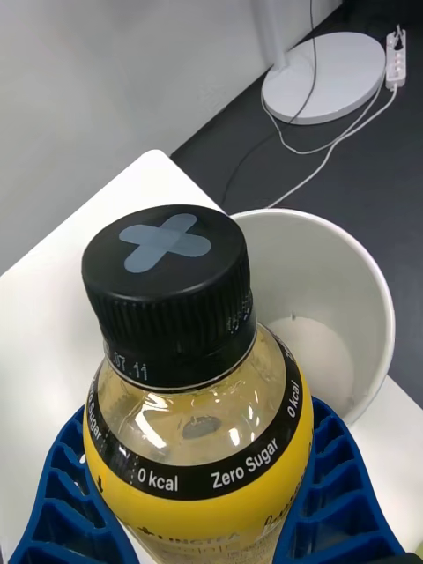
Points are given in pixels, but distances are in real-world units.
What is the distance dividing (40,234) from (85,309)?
122.3 centimetres

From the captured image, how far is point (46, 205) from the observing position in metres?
1.611

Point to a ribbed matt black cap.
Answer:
(167, 291)

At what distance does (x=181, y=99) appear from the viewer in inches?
65.61

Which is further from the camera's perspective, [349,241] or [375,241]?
[375,241]

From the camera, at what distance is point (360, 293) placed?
0.302 metres

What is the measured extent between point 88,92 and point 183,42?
1.560 ft

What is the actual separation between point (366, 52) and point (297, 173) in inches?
28.52

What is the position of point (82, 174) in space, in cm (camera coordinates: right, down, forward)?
(-58.6, -51.9, 161.3)

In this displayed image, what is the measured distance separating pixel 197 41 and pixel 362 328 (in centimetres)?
164.7

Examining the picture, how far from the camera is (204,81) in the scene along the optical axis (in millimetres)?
1680

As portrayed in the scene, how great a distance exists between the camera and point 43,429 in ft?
1.910

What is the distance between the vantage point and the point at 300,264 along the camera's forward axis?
1.218 ft

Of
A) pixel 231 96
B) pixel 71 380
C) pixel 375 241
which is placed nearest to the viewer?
pixel 71 380

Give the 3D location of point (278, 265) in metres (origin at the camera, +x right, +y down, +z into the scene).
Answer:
(0.080, -0.022, 0.390)

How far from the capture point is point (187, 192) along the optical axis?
69.2cm

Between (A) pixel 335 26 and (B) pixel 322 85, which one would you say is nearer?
(B) pixel 322 85

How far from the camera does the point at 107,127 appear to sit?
1.540 m
